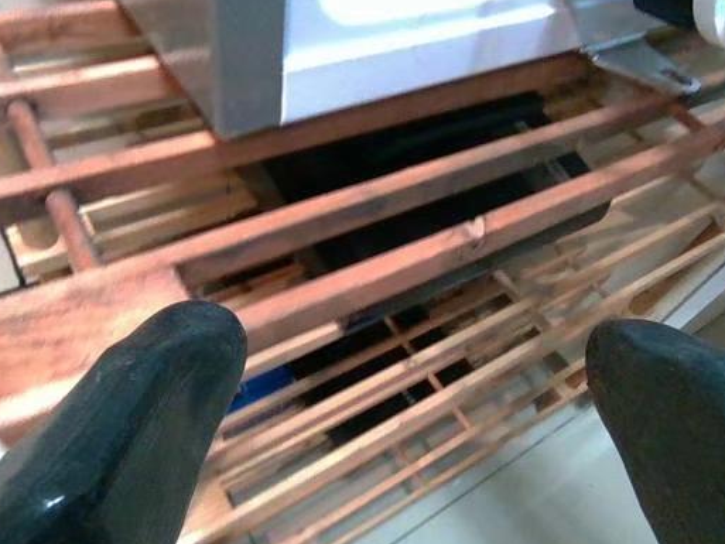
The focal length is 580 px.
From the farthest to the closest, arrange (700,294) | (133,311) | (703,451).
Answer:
(700,294) > (133,311) > (703,451)

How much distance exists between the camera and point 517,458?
0.831 meters

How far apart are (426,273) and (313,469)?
16.5cm

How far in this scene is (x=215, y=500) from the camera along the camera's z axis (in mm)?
287

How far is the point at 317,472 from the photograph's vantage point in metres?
0.321

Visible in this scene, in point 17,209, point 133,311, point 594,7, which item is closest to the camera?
point 133,311

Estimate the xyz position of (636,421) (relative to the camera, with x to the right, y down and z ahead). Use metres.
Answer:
(0.042, 0.023, 0.086)

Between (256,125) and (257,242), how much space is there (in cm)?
4.5

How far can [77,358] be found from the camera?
139 mm

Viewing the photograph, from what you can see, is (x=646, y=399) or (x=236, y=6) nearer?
(x=646, y=399)

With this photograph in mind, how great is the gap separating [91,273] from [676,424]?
0.466 feet

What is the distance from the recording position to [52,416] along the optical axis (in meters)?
0.064

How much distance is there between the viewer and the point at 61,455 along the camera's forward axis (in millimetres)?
59

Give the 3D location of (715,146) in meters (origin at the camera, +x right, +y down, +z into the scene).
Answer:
(0.175, -0.062, 0.281)

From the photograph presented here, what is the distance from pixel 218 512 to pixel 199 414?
22.7 centimetres

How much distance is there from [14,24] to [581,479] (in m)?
0.854

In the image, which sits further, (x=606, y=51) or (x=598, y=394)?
(x=606, y=51)

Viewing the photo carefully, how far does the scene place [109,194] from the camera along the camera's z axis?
201 mm

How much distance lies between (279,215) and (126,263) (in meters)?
0.051

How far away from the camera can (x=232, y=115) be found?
19.5 centimetres

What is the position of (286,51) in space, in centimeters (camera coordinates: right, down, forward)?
(-2.4, -7.0, 18.3)

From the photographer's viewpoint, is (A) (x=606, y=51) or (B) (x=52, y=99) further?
(A) (x=606, y=51)

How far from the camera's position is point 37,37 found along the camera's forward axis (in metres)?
0.240
